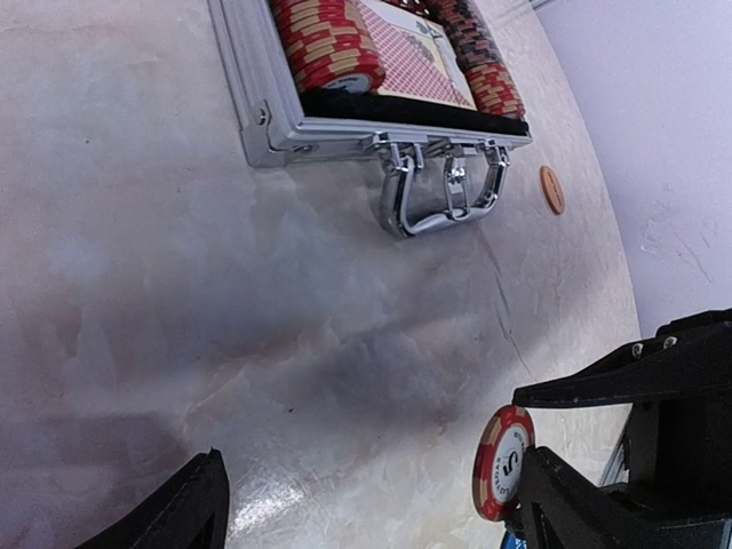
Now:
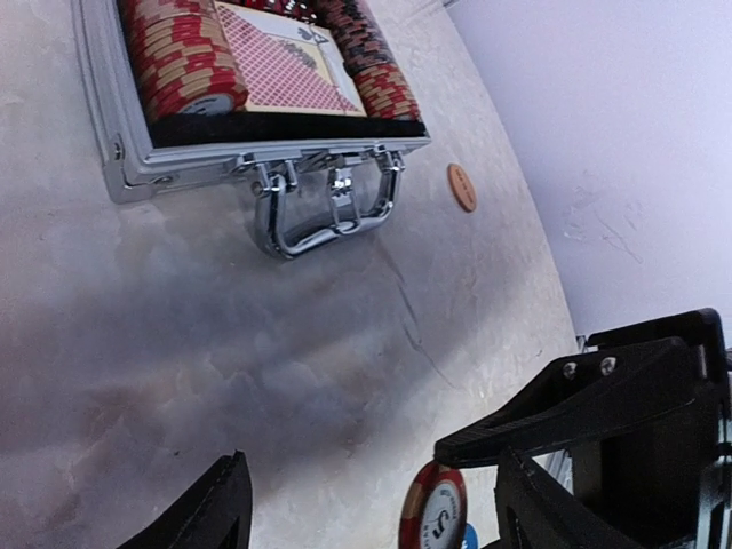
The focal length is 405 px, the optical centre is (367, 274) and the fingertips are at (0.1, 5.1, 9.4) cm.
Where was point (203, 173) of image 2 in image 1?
[339, 147]
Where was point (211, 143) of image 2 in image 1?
[352, 119]
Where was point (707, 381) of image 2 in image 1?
out of view
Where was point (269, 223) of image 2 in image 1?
[395, 201]
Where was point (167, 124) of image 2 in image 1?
[316, 95]
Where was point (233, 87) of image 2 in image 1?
[376, 69]
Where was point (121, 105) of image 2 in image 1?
[272, 73]
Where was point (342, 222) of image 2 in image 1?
[454, 209]
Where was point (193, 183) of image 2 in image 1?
[327, 156]
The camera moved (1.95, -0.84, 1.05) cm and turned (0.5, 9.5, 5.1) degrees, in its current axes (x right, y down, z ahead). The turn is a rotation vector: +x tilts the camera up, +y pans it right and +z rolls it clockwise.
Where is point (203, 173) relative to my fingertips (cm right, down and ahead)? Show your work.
Match in image 1: (339, 147)
Lens distortion: too large to triangulate
Estimated depth ≈ 13.3 cm
Right of the camera ≈ -5.9 cm
Down from the camera ≈ -3.6 cm
From the fingertips = (right, down, depth) - fingertips = (-5.9, -3.6, 13.3) - (0.1, 5.1, 9.4) = (-6.0, -8.7, 3.9) cm
Is that point where the fingertips would close? no
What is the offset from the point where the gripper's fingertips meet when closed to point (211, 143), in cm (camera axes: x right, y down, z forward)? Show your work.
Match in image 1: (352, 119)
Lens distortion: too large to triangulate
Estimated depth ≈ 12.1 cm
Right of the camera ≈ -5.1 cm
Down from the camera ≈ -4.3 cm
From the fingertips = (right, down, depth) - fingertips = (-5.1, -4.3, 12.1) - (0.1, 5.1, 9.4) = (-5.2, -9.4, 2.7) cm
Is that point where the fingertips would close? no
